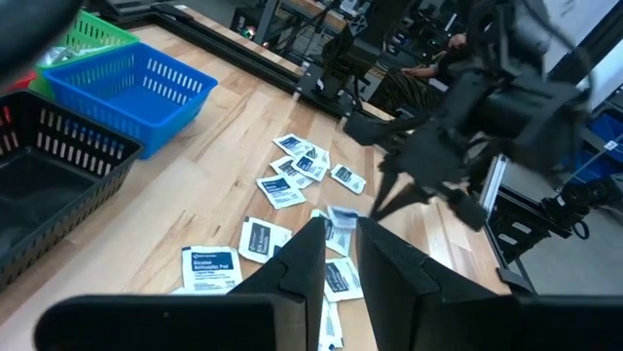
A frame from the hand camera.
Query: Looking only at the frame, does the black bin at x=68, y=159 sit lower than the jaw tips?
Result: no
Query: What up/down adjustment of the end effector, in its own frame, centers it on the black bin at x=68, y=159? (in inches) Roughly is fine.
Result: 1 inch down
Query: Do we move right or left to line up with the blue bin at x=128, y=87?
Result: left
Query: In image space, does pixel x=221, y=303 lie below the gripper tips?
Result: yes
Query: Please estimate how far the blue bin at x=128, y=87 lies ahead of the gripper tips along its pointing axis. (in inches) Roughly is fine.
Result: ~13 inches
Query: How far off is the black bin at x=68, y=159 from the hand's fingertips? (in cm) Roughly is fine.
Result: ~29 centimetres
